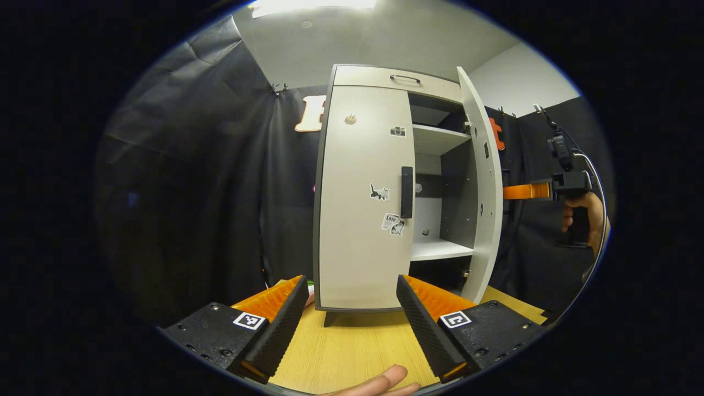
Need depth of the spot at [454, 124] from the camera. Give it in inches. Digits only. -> 22.2
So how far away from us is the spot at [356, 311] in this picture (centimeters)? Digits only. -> 44.0
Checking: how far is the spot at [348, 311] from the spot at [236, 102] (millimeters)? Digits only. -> 970
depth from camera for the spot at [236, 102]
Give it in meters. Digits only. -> 0.501
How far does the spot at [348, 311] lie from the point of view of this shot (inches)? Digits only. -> 17.3
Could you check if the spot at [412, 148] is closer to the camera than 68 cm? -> Yes
